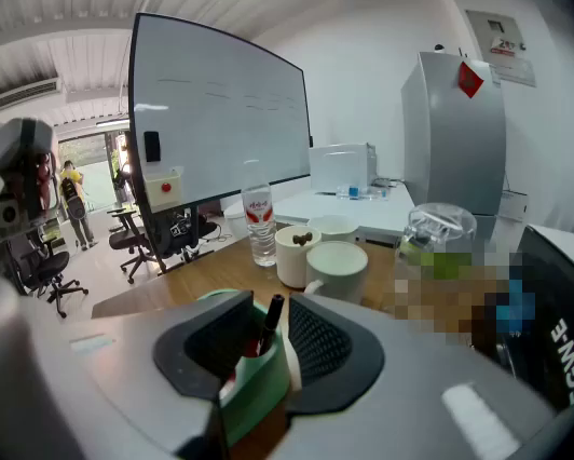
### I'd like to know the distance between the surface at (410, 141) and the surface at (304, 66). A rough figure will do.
roughly 1380 mm

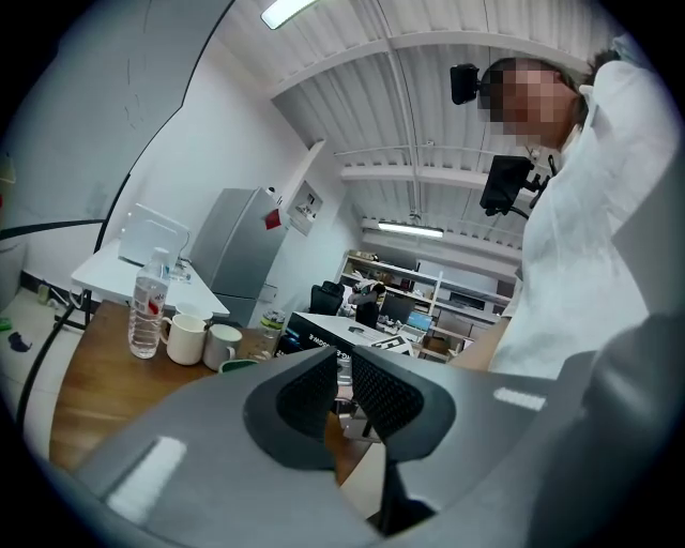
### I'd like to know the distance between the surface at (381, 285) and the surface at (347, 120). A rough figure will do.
roughly 2141 mm

